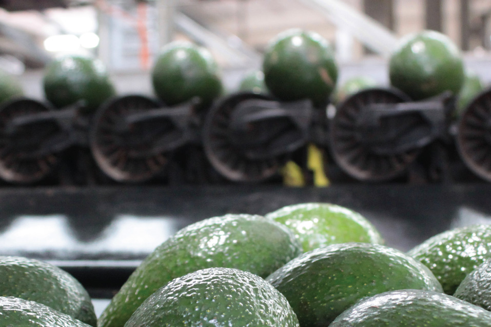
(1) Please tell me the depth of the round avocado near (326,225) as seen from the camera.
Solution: 21.0in from the camera.
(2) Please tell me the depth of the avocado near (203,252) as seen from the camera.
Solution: 17.7in from the camera.
